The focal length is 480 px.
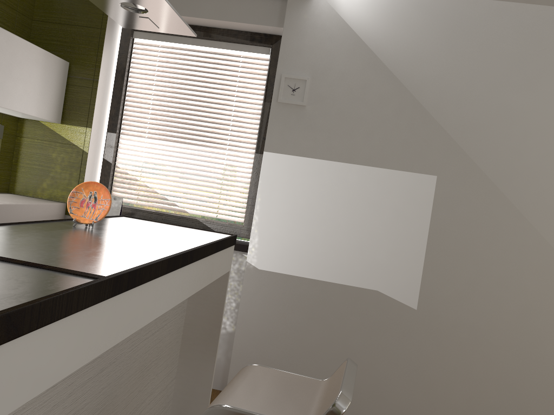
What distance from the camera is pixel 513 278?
2.91 m

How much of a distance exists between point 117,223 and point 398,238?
1.68 meters

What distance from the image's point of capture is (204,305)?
2.60 m

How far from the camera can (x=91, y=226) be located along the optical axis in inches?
77.3

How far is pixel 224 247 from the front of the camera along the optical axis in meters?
2.33

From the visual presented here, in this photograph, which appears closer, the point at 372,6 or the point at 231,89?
the point at 372,6

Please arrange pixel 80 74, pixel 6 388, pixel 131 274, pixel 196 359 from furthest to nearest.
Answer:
pixel 80 74 → pixel 196 359 → pixel 131 274 → pixel 6 388

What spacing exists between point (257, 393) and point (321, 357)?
1581 millimetres

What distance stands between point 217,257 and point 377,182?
1.24m

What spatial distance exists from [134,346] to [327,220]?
1.50m

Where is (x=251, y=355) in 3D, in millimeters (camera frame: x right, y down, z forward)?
(-167, 963, 3124)

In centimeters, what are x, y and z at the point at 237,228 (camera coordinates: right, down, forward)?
(-28, 15, 340)

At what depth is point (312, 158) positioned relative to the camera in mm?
3056

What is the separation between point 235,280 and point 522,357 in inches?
72.7

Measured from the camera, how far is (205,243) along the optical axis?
203 cm

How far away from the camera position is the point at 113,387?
1.80m

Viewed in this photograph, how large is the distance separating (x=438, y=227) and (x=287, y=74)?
135cm

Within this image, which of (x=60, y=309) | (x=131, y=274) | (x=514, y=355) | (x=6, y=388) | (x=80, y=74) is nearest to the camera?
(x=6, y=388)

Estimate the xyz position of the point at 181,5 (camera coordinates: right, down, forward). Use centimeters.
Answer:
(-65, -138, 327)

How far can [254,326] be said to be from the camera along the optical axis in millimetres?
3119

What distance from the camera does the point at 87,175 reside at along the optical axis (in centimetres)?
341
